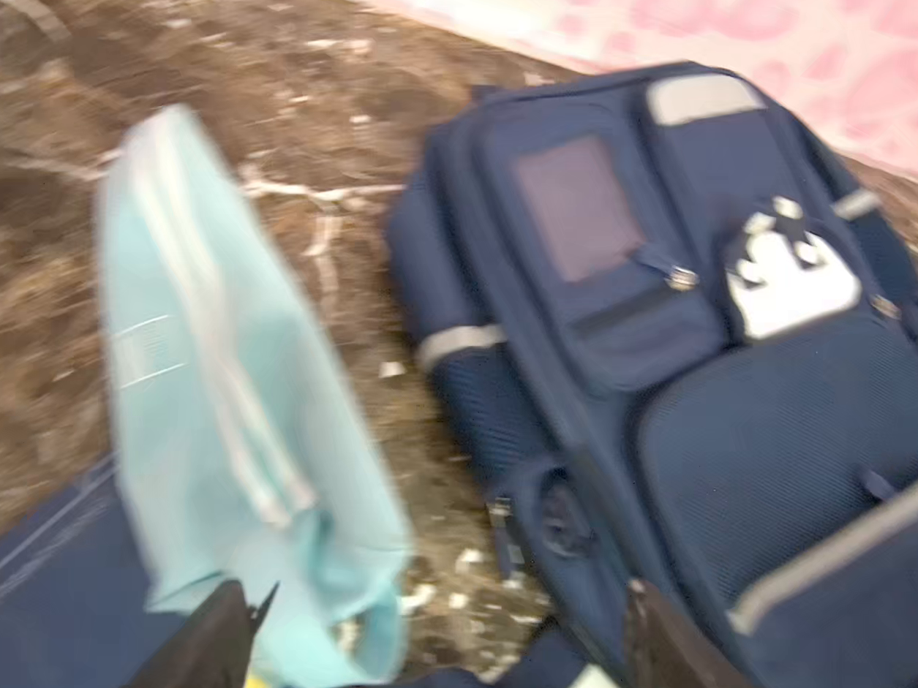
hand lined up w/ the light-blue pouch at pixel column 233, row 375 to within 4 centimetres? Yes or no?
No.

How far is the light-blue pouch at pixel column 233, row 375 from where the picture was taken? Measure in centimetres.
21.0

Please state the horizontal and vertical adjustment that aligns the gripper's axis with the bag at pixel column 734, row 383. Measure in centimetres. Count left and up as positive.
-17.7, -6.6

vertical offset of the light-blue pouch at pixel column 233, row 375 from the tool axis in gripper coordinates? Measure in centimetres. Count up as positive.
-2.4

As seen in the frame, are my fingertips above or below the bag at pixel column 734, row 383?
Below.

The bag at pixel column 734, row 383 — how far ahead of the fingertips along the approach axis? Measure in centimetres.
17.5

